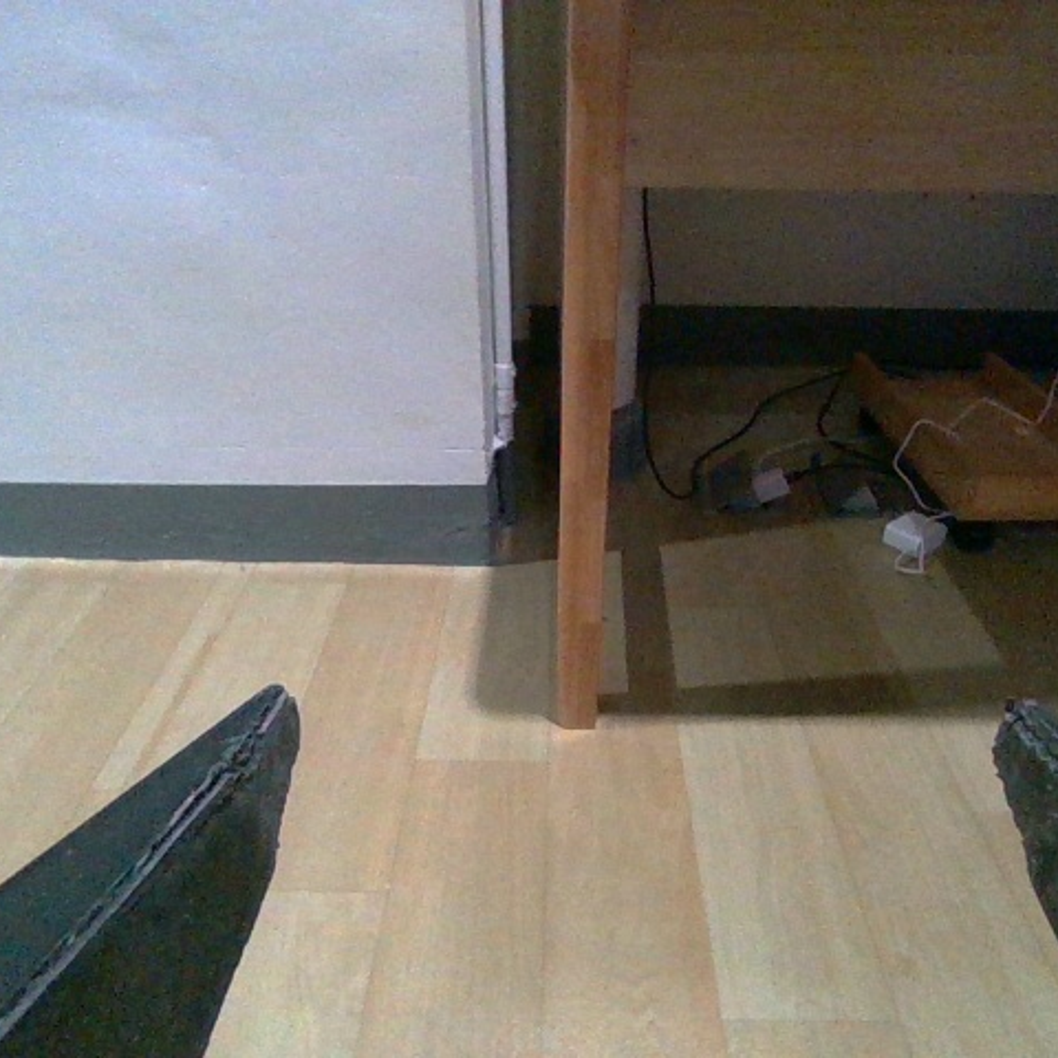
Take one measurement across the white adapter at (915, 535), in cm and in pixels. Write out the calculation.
Real span ~ 6.8 cm
Edges: (888, 525), (941, 546)
Span in the image = sqrt((941 - 888)**2 + (546 - 525)**2) = 57 px
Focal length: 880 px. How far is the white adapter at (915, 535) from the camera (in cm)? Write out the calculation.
Distance from the camera = focal length * real span / span in the image = 880 * 6.8 / 57 = 105.0 cm
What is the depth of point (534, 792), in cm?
77.6
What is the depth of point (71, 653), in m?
0.91
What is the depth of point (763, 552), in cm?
109.9
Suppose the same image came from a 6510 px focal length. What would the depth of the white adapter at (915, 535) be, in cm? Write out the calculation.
Distance from the camera = focal length * real span / span in the image = 6510 * 6.8 / 57 = 776.6 cm
